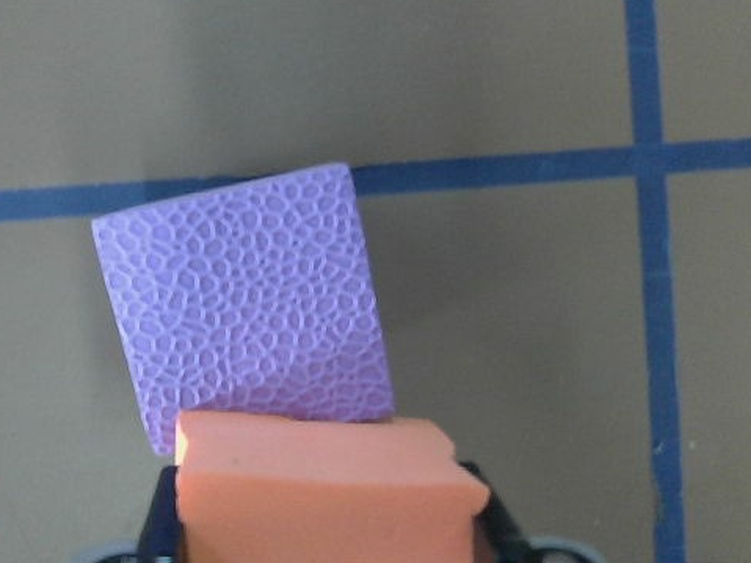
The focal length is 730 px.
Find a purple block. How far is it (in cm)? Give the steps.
Pixel: (240, 289)
Edge pixels: (121, 338), (371, 288)
Apparent span = sqrt((371 - 121)^2 + (338 - 288)^2) = 255 px
Physical span: about 6.0 cm
Distance from the camera = focal length * physical span / apparent span = 730 * 6.0 / 255 = 17.2 cm
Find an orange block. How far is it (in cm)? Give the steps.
Pixel: (330, 529)
Edge pixels: (187, 558), (472, 558)
Apparent span = 472 - 187 = 285 px
Physical span: about 5.0 cm
Distance from the camera = focal length * physical span / apparent span = 730 * 5.0 / 285 = 12.8 cm
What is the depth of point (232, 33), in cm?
22.8
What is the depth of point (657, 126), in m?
0.233
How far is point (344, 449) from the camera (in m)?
0.151
